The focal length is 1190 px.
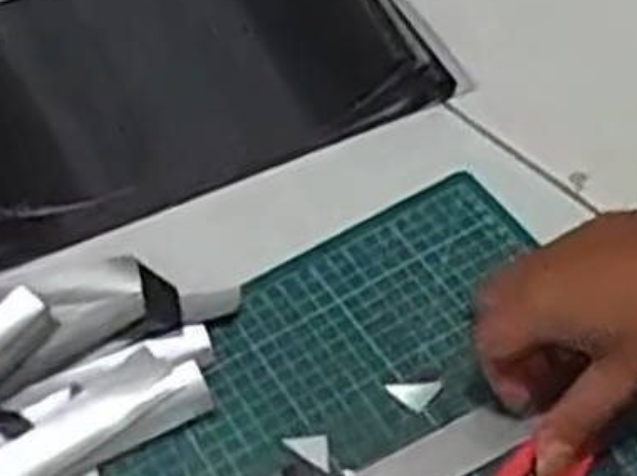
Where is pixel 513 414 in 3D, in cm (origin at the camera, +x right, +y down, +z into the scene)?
(9.3, 8.5, 56.3)

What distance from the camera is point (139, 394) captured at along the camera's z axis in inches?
22.98

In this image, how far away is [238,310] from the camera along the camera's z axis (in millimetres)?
621

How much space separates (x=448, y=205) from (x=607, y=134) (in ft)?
0.475

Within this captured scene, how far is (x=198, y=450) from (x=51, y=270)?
15.0 centimetres

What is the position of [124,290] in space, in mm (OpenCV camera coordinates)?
(-103, 28, 645)

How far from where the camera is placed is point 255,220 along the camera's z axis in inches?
28.04

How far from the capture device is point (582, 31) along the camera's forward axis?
77.4 centimetres

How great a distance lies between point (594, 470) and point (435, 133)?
25.2 centimetres

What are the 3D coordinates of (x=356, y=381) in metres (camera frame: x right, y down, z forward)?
(0.019, 0.071, 0.586)

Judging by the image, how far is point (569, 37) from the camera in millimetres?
772

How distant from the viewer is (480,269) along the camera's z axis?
0.620m

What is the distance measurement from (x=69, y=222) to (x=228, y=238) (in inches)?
3.67

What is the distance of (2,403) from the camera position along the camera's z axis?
0.605 m

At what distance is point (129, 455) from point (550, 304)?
8.53 inches

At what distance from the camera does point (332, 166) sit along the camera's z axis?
70.7cm

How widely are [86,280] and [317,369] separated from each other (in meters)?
0.144

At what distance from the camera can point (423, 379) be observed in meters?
0.580
